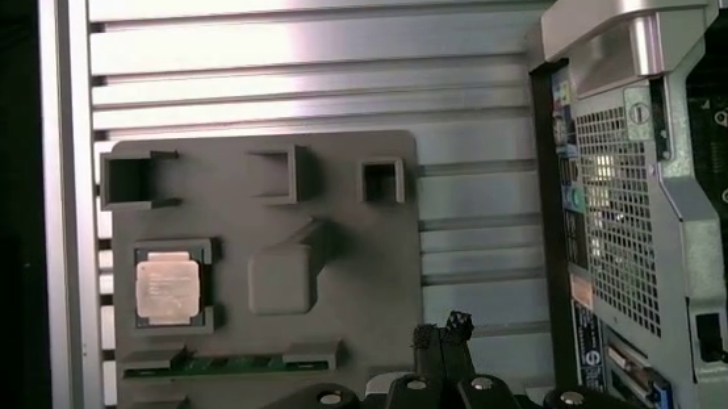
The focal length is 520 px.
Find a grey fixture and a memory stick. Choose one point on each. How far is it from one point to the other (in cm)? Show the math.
Grey fixture: at (338, 205), depth ≈ 37.4 cm
Memory stick: at (238, 362), depth ≈ 35.8 cm
Gap in the image plane ≈ 12.6 cm
Depth gap = 37.4 - 35.8 = 1.6 cm
Total distance = √(gap in the image plane² + depth gap²) = √(12.6² + 1.6²) = 12.7 cm
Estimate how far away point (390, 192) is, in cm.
36.6
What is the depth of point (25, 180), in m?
1.202
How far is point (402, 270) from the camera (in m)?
0.374
